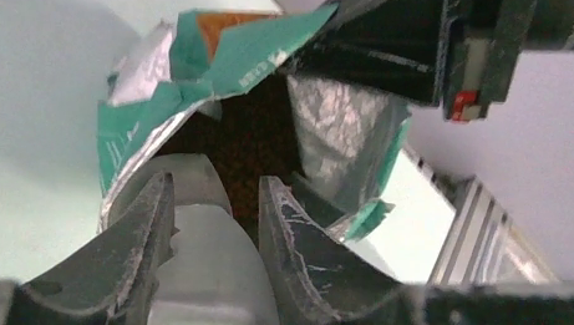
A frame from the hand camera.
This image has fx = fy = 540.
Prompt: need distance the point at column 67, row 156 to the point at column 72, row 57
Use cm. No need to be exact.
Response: 10 cm

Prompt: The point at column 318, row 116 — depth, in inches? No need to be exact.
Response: 11 in

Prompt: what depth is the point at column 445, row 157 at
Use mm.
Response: 843 mm

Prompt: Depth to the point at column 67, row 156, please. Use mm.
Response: 464 mm

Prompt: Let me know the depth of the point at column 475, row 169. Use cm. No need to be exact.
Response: 83 cm

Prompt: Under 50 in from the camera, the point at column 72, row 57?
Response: yes

